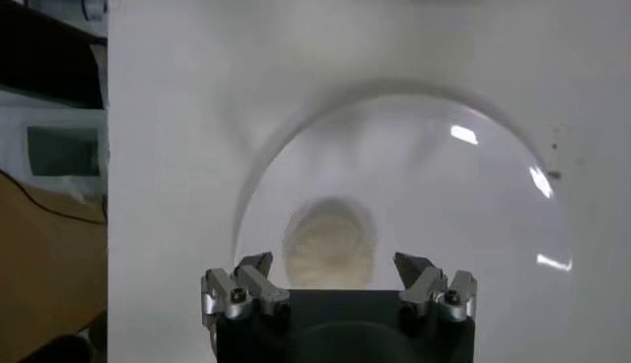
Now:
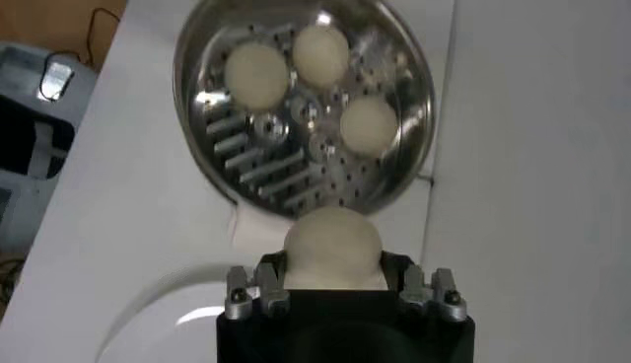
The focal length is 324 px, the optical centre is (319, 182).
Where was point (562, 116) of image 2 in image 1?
out of view
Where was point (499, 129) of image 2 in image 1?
out of view
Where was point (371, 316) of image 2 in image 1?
on the gripper
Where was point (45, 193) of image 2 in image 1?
hidden
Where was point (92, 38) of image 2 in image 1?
out of view
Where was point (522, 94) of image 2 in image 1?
out of view
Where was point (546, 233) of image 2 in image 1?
out of view
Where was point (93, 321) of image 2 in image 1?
[215, 181]
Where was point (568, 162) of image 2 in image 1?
out of view
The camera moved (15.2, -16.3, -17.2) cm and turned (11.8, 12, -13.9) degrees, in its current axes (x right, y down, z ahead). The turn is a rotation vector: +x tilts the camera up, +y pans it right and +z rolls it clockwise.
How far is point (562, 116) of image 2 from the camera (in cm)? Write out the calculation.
In image 1: out of view, so can't triangulate
Estimated depth ≈ 40.8 cm
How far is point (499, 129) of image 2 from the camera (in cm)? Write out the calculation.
In image 1: out of view, so can't triangulate
Estimated depth ≈ 50.5 cm
